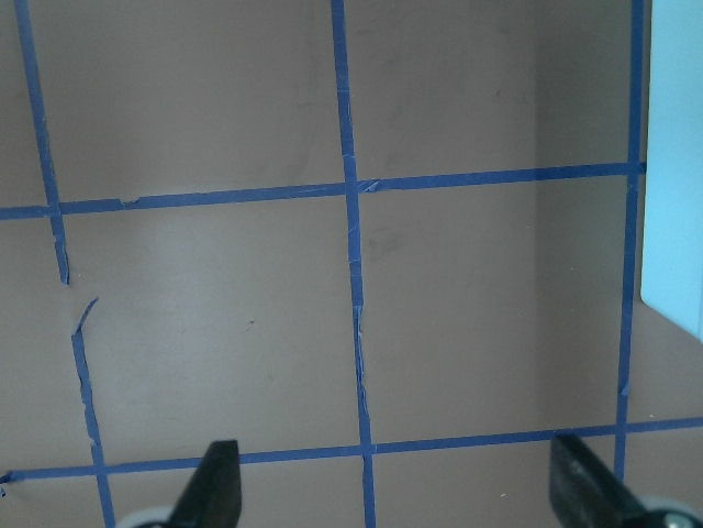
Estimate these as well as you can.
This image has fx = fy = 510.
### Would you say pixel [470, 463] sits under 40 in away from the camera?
Yes

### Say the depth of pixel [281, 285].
17.3 in

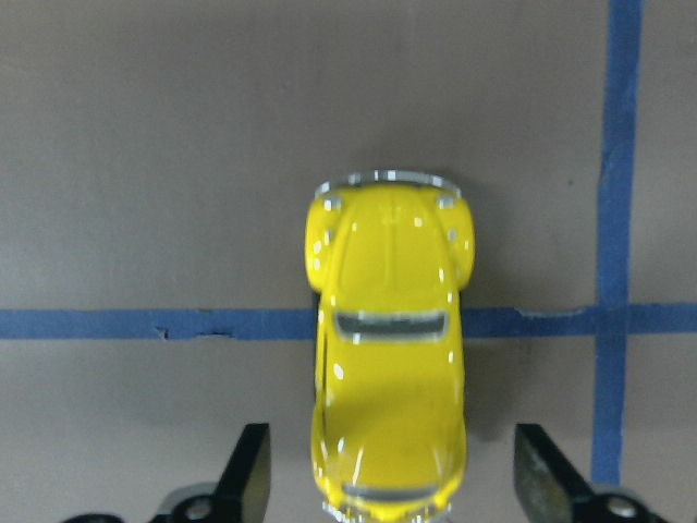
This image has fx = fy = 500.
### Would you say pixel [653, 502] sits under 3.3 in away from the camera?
No

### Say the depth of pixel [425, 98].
6.3 in

